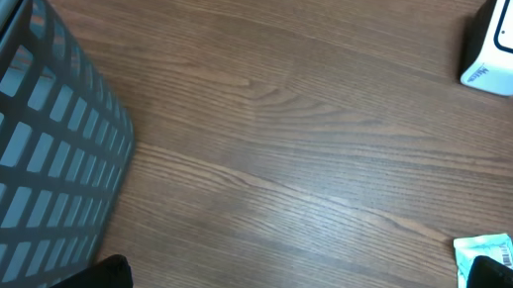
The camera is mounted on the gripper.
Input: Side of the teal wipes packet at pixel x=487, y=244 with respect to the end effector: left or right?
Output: right
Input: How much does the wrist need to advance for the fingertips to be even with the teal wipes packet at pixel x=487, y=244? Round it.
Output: 25 centimeters
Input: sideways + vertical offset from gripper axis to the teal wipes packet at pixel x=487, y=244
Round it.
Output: right 25 centimeters, down 20 centimeters
